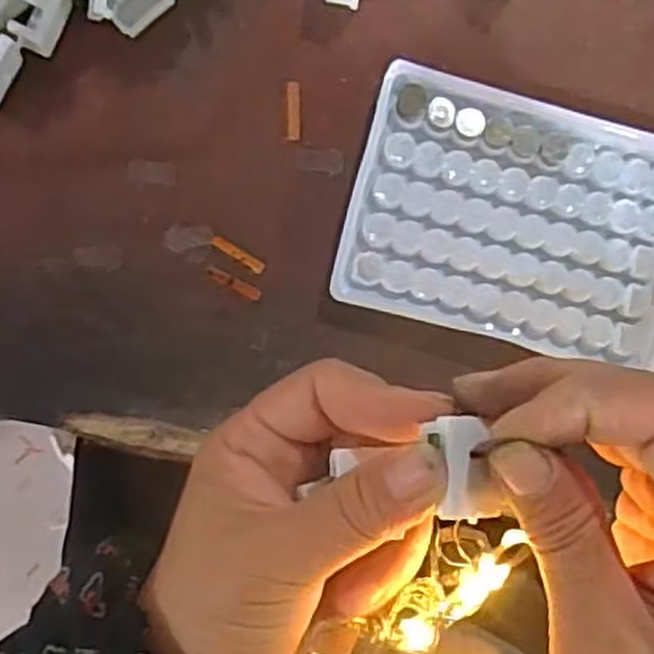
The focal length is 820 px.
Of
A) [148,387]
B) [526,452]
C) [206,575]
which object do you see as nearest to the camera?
[526,452]

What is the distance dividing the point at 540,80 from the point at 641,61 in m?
0.042

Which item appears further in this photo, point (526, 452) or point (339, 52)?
point (339, 52)

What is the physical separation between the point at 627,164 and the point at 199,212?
0.551ft

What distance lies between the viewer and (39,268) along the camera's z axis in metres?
0.314

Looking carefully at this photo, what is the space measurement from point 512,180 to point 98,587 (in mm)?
212

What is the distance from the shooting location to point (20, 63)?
0.328m

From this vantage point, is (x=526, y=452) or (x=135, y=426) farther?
(x=135, y=426)

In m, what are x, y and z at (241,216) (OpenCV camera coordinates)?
(-0.033, -0.041, 0.323)

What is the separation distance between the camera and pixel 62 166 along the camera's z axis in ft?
1.054

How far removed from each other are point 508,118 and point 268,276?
11.1cm

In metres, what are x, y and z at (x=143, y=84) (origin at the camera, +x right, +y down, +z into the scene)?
(-0.069, -0.091, 0.328)

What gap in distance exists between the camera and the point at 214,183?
12.78 inches

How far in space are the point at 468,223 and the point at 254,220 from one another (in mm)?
83

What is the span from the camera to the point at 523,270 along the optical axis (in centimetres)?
32.2

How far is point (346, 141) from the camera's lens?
1.077 ft

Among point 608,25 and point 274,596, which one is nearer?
point 274,596

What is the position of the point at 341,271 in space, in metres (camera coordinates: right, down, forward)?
(0.006, -0.020, 0.316)

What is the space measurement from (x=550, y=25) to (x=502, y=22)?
1.9cm

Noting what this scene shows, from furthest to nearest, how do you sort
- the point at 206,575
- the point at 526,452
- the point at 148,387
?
the point at 148,387, the point at 206,575, the point at 526,452

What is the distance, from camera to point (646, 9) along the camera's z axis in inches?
13.35

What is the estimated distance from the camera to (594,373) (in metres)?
0.197

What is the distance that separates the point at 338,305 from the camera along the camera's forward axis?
32.0cm
